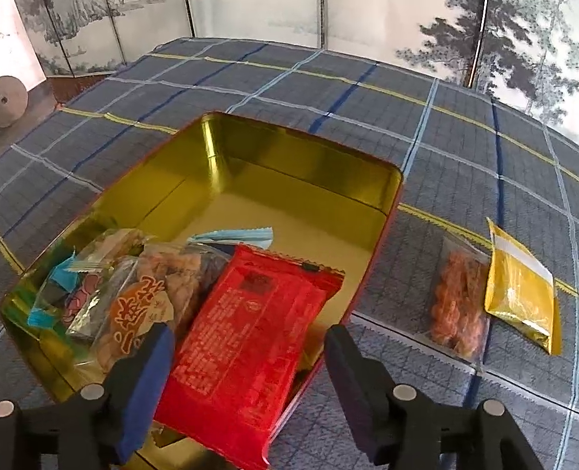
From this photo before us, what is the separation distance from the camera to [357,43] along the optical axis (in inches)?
34.45

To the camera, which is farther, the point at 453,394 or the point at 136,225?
the point at 136,225

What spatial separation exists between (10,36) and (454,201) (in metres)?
3.243

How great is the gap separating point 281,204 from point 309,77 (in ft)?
0.873

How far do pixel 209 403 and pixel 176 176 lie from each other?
20.3cm

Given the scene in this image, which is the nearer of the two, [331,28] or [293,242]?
[293,242]

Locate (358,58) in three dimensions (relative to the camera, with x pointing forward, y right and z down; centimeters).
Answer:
(48.8, 12.7, -30.4)

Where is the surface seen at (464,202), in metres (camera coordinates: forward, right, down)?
(0.262, 0.161, -0.030)

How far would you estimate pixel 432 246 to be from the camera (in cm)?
23.0

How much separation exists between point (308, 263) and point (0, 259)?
0.285 metres

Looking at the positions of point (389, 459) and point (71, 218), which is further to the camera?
point (71, 218)

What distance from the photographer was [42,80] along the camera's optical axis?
2066mm

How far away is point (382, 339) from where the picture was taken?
184 mm

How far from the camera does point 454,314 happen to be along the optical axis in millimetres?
175

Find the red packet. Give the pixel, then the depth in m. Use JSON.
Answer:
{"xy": [249, 353], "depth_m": 0.120}

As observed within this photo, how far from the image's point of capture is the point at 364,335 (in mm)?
186

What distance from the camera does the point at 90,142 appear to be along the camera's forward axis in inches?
12.95

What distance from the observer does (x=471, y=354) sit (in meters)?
0.162
